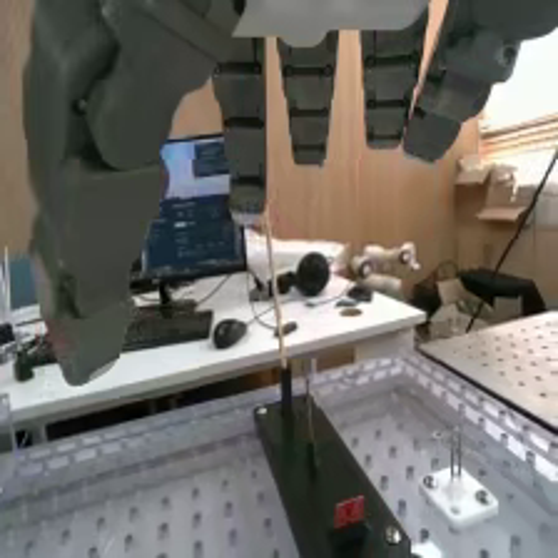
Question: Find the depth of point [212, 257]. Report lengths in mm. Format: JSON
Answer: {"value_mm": 1030}

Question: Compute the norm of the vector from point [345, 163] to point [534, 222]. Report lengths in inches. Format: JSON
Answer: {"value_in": 58.1}

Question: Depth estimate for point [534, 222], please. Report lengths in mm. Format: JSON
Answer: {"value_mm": 2576}

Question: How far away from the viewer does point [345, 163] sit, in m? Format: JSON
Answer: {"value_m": 2.779}

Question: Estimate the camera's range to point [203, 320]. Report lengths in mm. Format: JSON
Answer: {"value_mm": 909}

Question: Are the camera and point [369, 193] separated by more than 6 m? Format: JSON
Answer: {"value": false}

